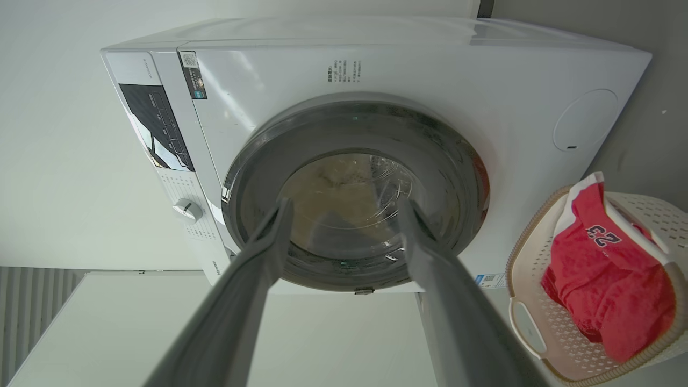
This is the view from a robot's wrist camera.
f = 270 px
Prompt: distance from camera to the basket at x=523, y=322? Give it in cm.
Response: 50.2cm.

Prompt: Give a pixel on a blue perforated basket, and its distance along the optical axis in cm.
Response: No blue perforated basket visible.

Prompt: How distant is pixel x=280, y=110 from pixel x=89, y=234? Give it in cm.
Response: 164.4cm.

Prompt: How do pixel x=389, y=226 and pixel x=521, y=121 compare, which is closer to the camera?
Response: Pixel x=521, y=121.

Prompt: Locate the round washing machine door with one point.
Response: x=352, y=177

